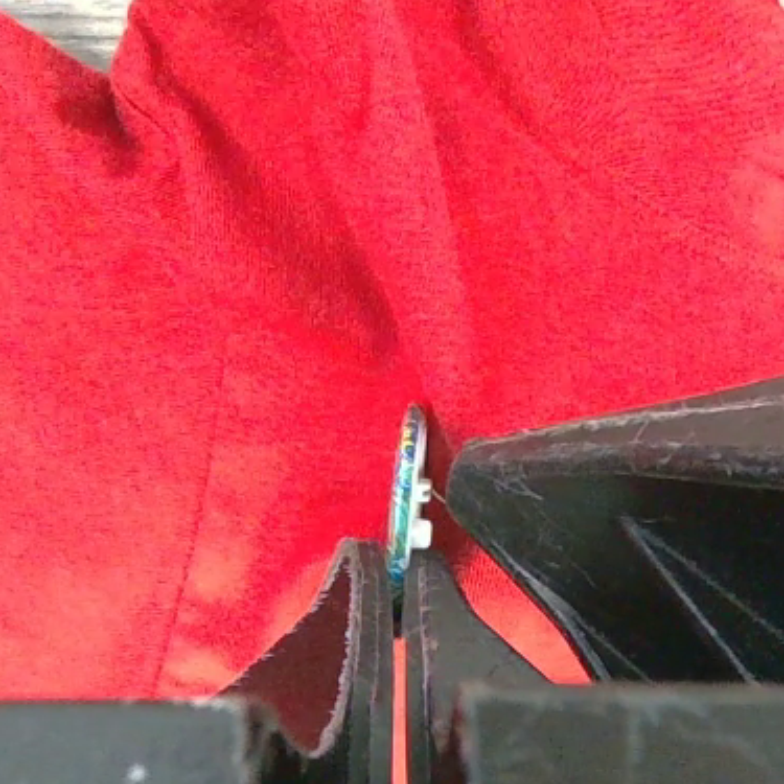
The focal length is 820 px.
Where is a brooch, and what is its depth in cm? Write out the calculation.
Position in the image: (410, 475)
Edges: (408, 568), (415, 407)
Span in the image = sqrt((415 - 408)^2 + (568 - 407)^2) = 161 px
Physical span: about 2.6 cm
Distance = focal length * physical span / span in the image = 820 * 2.6 / 161 = 13.2 cm
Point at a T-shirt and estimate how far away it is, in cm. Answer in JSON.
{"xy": [34, 381], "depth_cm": 17.4}
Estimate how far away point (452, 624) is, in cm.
10.4
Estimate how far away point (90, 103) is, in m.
0.153
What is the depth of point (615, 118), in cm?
18.6
